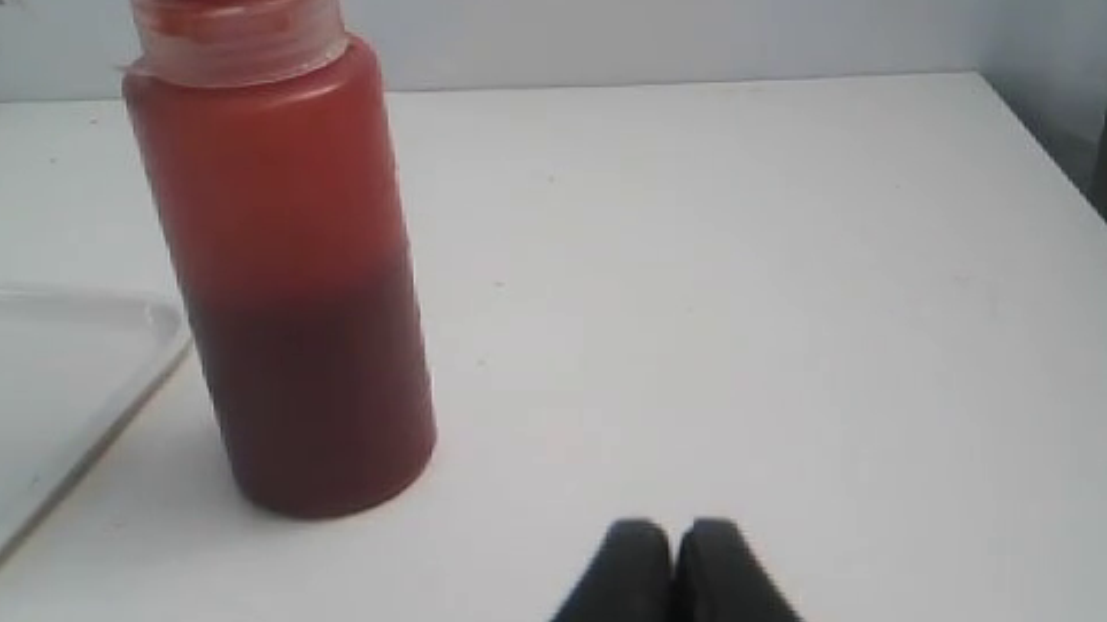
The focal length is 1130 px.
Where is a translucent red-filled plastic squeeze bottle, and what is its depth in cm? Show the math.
Location: (256, 104)
Edge pixels: (159, 208), (389, 143)
Apparent size = sqrt((389 - 159)**2 + (208 - 143)**2) = 239 px
True size ~ 6.6 cm
Distance from the camera = focal length * true size / apparent size = 1130 * 6.6 / 239 = 31.2 cm
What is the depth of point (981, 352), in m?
0.454
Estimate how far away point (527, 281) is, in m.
0.503
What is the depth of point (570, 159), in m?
0.607
